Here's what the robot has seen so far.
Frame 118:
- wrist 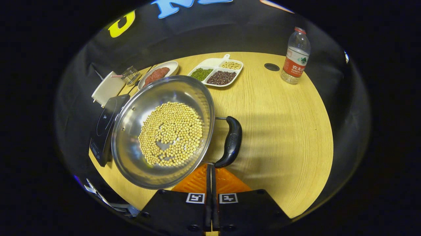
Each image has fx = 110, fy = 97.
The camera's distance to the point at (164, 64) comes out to 413 millimeters.
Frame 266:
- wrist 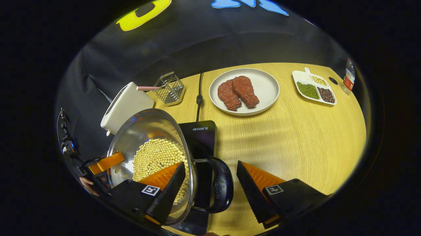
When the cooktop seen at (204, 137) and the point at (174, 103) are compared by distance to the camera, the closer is the cooktop seen at (204, 137).
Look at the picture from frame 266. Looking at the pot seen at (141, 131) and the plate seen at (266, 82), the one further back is the plate.
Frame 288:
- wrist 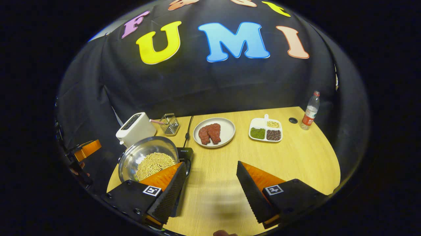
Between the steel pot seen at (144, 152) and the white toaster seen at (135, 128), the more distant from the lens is the white toaster.
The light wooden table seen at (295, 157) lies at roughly 296 millimeters from the camera.
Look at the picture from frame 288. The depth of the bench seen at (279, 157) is 327 millimeters.
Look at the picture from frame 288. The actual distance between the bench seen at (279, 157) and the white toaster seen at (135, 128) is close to 671 millimeters.
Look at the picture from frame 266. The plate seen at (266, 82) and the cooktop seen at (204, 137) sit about 268 millimeters from each other.
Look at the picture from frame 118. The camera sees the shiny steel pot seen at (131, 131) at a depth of 238 millimeters.
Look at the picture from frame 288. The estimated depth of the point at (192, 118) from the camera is 681 millimeters.
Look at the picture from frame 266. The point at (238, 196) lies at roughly 158 millimeters from the camera.
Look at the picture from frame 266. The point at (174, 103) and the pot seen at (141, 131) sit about 174 millimeters from each other.
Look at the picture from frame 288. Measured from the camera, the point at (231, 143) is 450 millimeters away.
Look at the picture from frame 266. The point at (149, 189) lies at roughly 61 millimeters from the camera.
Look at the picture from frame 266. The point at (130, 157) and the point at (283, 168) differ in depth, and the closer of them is the point at (283, 168).
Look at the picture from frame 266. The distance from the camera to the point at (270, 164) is 177 millimeters.
